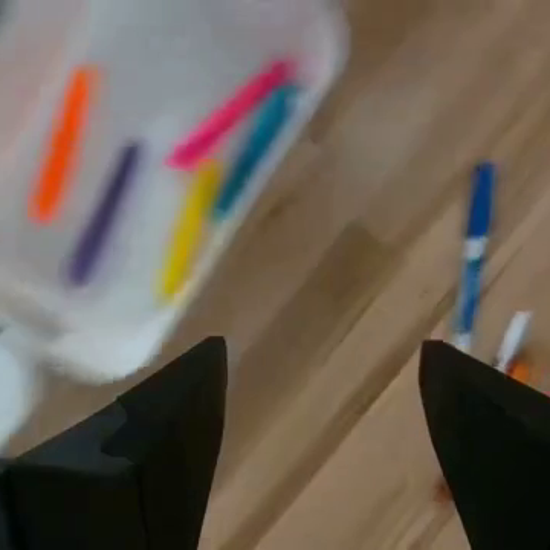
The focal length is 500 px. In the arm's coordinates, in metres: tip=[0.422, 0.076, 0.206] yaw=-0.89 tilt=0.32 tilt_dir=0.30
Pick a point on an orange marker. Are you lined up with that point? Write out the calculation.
Orange marker: pixel (67, 132)
Going straight down, the gripper lands at: (266, 293)
Offset right in the picture ≈ -0.112 m
Offset up in the picture ≈ 0.093 m
Picture right, in the arm's axes = (cos(yaw), sin(yaw)) = (cos(-0.89), sin(-0.89)) = (0.629, -0.777)
Picture up, in the arm's axes = (-sin(yaw), cos(yaw)) = (0.777, 0.629)
Move = offset right * picture right + offset up * picture up = -0.112 * (0.629, -0.777) + 0.093 * (0.777, 0.629) = (0.002, 0.146) m
Target = tip + move = (0.422, 0.076) + (0.002, 0.146) = (0.424, 0.222) m
Distance to move = sqrt(0.002^2 + 0.146^2) = 0.146 m
Lined up (within 0.02 m)? 0.146 >= 0.02, so no
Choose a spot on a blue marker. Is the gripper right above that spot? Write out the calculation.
Blue marker: pixel (275, 112)
Going straight down, the gripper lands at: (266, 293)
Offset right in the picture ≈ 0.004 m
Offset up in the picture ≈ 0.107 m
Picture right, in the arm's axes = (cos(yaw), sin(yaw)) = (cos(-0.89), sin(-0.89)) = (0.629, -0.777)
Picture up, in the arm's axes = (-sin(yaw), cos(yaw)) = (0.777, 0.629)
Move = offset right * picture right + offset up * picture up = 0.004 * (0.629, -0.777) + 0.107 * (0.777, 0.629) = (0.086, 0.064) m
Target = tip + move = (0.422, 0.076) + (0.086, 0.064) = (0.508, 0.140) m
Distance to move = sqrt(0.086^2 + 0.064^2) = 0.107 m
Lined up (within 0.02 m)? 0.107 >= 0.02, so no
